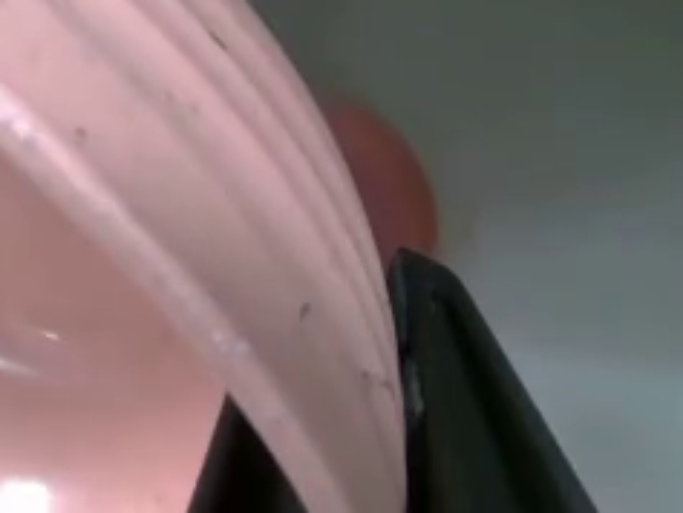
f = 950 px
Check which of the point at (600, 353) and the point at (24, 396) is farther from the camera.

the point at (600, 353)

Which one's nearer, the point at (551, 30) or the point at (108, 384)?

the point at (108, 384)

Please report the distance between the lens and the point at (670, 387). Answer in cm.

28.9cm

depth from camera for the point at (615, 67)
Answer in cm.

36.7cm

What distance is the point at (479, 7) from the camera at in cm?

39.7cm

